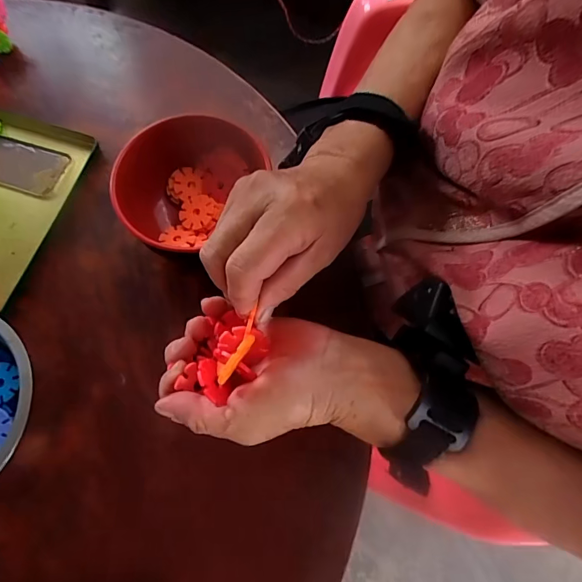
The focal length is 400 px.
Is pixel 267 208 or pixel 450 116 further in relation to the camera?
pixel 450 116

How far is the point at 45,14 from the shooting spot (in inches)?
17.29

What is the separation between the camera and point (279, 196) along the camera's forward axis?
201 millimetres

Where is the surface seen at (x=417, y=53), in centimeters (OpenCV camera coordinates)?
(8.4, -16.1, 28.9)

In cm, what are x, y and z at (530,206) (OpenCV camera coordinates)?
(10.9, -3.9, 20.1)

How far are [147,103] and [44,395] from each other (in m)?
0.304

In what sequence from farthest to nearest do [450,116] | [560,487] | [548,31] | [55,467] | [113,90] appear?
[113,90] → [55,467] → [450,116] → [560,487] → [548,31]

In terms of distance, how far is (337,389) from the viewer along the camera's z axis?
223 mm

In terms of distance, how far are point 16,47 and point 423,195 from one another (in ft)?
1.493

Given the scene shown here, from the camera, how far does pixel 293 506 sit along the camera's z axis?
30.0cm

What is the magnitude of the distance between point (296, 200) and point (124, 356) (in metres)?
0.211

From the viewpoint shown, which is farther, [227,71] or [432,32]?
[227,71]

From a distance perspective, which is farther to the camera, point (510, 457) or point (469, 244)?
point (469, 244)

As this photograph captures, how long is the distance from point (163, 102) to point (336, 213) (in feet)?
0.966

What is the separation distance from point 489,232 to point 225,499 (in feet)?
0.846

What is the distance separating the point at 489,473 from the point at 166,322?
0.248 metres

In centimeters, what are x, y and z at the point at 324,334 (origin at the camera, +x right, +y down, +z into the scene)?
(1.8, 2.6, 24.0)

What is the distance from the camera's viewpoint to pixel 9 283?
329mm

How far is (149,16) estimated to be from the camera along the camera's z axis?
3.627ft

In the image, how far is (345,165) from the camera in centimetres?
24.9

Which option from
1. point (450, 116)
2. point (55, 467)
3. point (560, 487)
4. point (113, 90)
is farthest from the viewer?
point (113, 90)

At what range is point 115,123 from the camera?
402mm

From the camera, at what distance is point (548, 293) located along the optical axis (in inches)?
7.73
